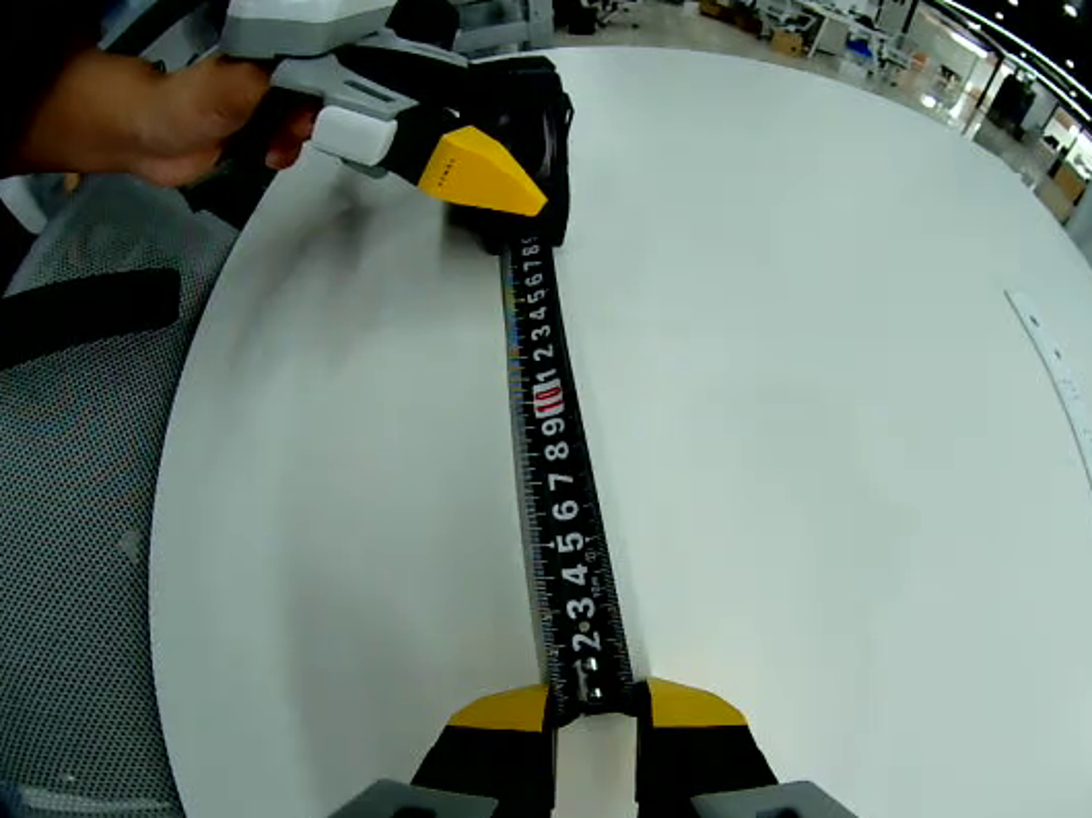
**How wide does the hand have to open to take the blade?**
Close to 2.1 centimetres.

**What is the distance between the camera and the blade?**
12.9 centimetres from the camera.

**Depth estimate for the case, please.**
14.1 centimetres or so.

